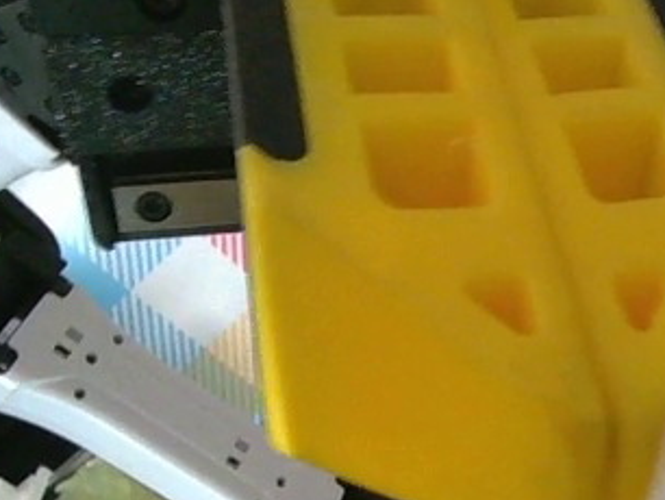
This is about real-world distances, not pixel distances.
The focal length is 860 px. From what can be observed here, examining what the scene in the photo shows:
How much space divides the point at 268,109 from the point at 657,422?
4.2 centimetres

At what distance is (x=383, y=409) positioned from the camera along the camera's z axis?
0.074 meters

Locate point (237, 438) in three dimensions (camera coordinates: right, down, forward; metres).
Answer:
(-0.049, 0.100, 0.466)

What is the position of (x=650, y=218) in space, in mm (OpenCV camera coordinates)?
(28, -3, 72)

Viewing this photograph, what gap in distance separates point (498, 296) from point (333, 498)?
17.10 inches

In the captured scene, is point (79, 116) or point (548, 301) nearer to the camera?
point (548, 301)

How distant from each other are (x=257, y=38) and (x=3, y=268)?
37.7 centimetres

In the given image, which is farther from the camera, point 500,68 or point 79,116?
point 79,116

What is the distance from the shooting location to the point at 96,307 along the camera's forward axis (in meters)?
0.457

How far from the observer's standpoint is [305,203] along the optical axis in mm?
72

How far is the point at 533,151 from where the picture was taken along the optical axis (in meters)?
0.076

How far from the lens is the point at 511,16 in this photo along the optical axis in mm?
86

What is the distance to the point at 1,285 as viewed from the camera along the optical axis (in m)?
0.429

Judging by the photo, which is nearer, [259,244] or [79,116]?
[259,244]

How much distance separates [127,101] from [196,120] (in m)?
0.010

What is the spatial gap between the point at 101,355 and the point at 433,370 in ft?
1.321

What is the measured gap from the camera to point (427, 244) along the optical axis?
0.069 meters

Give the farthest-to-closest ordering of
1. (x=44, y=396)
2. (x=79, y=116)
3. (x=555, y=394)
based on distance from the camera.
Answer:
(x=44, y=396) → (x=79, y=116) → (x=555, y=394)

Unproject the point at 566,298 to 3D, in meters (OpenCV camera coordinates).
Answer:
(0.019, 0.004, 0.067)

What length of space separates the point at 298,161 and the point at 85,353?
393 mm

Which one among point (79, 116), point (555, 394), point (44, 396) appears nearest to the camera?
point (555, 394)

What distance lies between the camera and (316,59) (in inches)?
3.19

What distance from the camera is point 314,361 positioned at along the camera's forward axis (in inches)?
3.02
